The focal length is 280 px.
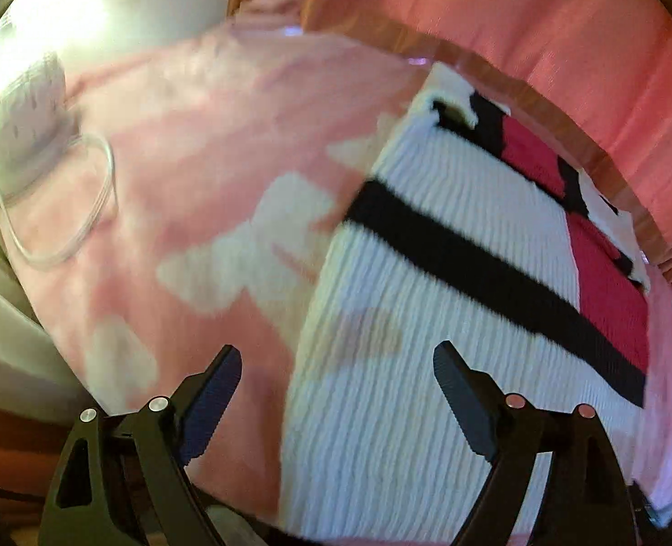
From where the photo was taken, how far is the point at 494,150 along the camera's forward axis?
0.845 feet

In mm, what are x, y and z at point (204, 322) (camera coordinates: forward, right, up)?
(131, -67, -26)

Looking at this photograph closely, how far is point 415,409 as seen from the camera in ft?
0.417

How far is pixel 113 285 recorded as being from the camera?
12.3 cm

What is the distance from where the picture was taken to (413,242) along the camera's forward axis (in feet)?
0.577

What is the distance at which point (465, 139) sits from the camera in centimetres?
26.5

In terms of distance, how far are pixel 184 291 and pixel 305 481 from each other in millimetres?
114

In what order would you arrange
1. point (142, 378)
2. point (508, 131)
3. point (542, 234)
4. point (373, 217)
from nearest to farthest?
point (142, 378) < point (373, 217) < point (542, 234) < point (508, 131)

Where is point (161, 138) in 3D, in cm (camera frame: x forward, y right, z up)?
(17.8, -14.5, 11.1)

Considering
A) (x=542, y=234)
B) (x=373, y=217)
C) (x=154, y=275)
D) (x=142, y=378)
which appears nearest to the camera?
(x=142, y=378)

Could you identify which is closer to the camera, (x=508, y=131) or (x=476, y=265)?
(x=476, y=265)

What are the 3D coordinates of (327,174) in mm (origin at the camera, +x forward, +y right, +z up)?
(190, -6, 70)

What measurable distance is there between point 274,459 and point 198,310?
84 millimetres

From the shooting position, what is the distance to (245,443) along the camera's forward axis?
0.109 m

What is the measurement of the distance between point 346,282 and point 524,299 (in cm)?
14.1

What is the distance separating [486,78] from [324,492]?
64.1 cm

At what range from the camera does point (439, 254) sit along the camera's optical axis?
17.7cm

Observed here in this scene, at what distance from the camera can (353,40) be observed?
36.7cm

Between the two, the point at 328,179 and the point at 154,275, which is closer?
the point at 154,275

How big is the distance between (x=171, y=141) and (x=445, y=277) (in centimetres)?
23.0

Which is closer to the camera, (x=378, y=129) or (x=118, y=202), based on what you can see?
(x=118, y=202)

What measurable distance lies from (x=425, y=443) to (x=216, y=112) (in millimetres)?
288

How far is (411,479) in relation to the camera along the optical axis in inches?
4.27
